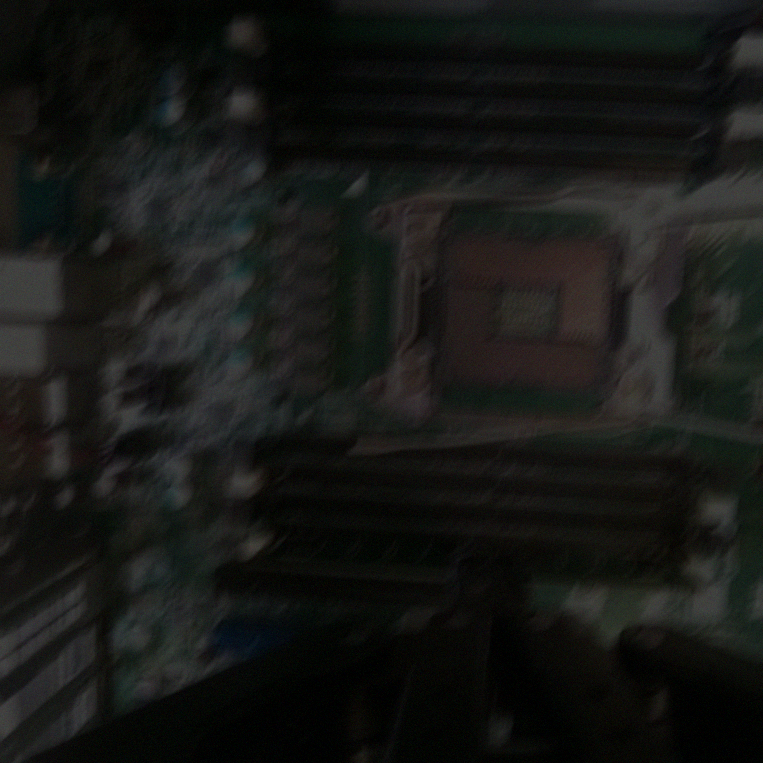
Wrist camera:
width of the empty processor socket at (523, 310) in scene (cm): 6
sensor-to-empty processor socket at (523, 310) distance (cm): 20
